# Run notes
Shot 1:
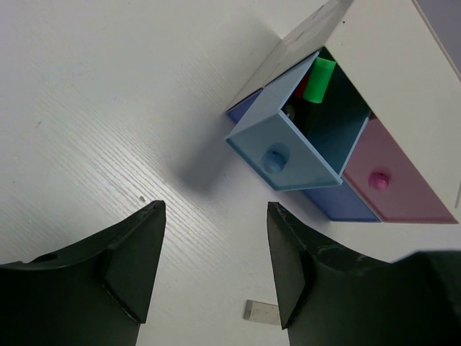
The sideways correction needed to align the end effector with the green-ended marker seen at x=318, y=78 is 76 millimeters to the right.
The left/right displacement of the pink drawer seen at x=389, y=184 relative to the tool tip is 175 millimeters to the right.
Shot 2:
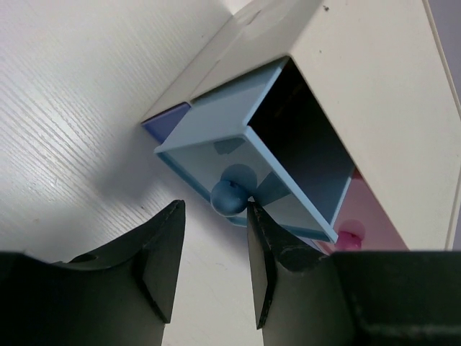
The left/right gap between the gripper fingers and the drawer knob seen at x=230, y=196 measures 8 millimeters to the right.
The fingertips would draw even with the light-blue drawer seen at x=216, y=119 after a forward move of 20 millimeters.
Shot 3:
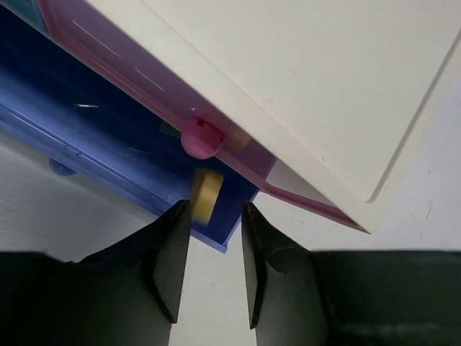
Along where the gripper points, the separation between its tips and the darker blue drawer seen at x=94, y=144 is 73 millimeters.
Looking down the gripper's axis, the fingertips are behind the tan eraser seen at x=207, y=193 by 7 millimeters.
